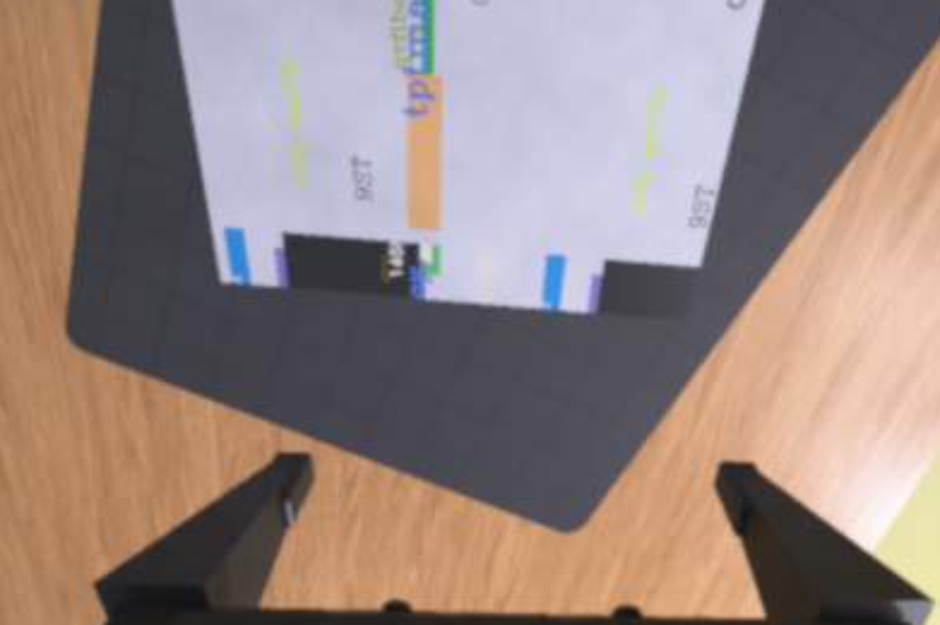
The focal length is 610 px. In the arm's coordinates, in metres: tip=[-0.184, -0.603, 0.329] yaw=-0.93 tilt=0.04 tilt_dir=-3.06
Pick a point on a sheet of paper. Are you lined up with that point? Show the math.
Sheet of paper: pixel (460, 85)
Where the gripper would land: (529, 197)
Gap right in the image ≈ -0.039 m
Gap up in the image ≈ 0.059 m
Image right, in the arm's axes = (cos(yaw), sin(yaw)) = (cos(-0.93), sin(-0.93)) = (0.598, -0.802)
Image up, in the arm's axes = (-sin(yaw), cos(yaw)) = (0.802, 0.598)
Move = gap right × image right + gap up × image up = -0.039 × (0.598, -0.802) + 0.059 × (0.802, 0.598) = (0.024, 0.067) m
Goal = tip + move = (-0.184, -0.603) + (0.024, 0.067) = (-0.160, -0.536) m
Distance to move = √(0.024² + 0.067²) = 0.071 m
Lined up (within 0.02 m)? 0.071 ≥ 0.02, so no
